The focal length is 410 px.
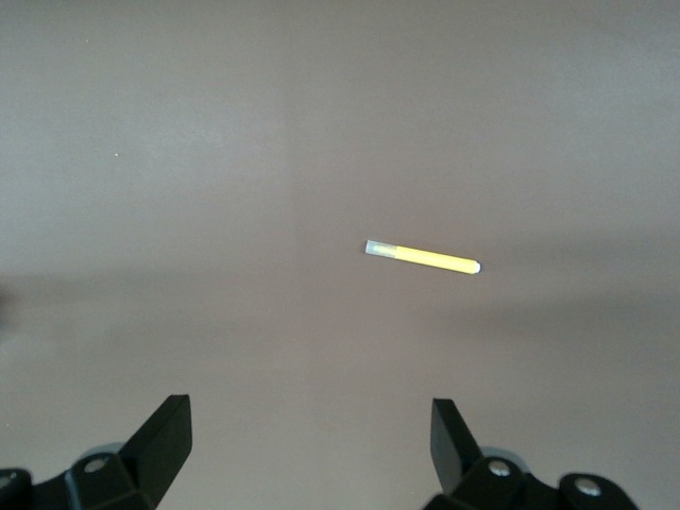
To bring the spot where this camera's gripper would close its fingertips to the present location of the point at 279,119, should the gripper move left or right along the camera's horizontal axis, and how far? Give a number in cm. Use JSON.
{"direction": "left", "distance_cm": 6.1}

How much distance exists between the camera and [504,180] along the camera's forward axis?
0.46 metres

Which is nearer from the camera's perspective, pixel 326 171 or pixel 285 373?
pixel 326 171

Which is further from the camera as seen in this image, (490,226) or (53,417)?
(53,417)

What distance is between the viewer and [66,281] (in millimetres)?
545

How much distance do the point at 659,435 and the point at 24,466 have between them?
2.873 ft

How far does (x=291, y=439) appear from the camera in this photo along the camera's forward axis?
55.3cm

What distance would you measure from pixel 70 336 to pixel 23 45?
37.0 centimetres

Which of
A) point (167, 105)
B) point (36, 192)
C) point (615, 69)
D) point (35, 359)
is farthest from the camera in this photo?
point (35, 359)

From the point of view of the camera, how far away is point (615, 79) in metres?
0.42

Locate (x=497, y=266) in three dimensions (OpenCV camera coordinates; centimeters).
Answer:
(18.0, 1.1, 47.5)

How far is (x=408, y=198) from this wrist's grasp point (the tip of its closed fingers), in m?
0.34

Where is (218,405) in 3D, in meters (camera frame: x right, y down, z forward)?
(-0.169, 0.202, 0.556)

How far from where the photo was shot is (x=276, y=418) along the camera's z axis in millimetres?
549

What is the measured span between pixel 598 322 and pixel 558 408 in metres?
0.12

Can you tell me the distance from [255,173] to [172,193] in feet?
0.36

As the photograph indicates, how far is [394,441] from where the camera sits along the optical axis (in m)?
0.54

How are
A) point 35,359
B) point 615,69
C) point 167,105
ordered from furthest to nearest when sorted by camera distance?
point 35,359, point 167,105, point 615,69

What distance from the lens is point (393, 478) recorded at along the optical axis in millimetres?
548

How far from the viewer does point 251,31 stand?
456 mm

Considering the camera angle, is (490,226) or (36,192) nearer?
(490,226)

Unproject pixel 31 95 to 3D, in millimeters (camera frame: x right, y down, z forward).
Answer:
(-381, -198, 499)

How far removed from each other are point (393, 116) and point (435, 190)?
9.5 cm

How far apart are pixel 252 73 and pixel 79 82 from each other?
0.708 feet

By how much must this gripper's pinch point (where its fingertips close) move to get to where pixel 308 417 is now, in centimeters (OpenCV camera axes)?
(-3.4, 15.3, 38.0)

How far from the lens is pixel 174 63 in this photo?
47.2 centimetres

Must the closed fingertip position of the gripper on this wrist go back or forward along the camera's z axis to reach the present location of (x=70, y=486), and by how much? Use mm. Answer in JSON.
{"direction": "back", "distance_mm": 66}
